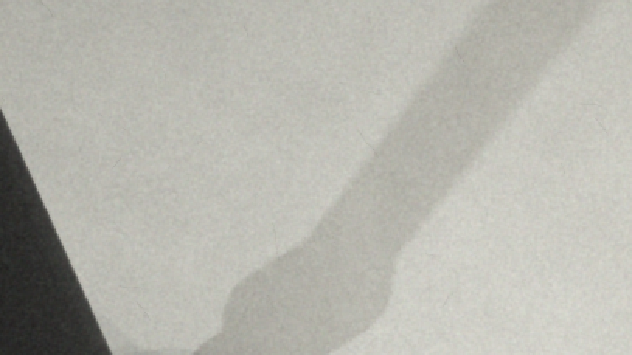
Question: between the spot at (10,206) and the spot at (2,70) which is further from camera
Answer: The spot at (2,70).

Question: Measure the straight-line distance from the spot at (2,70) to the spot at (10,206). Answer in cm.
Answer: 47.4 centimeters.

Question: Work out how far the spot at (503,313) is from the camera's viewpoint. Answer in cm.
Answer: 70.0 centimeters.

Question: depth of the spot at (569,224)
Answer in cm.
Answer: 71.0 centimeters.

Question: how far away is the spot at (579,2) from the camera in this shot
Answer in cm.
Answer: 72.9 centimeters.

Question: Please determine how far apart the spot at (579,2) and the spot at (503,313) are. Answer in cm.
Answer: 21.9 centimeters.

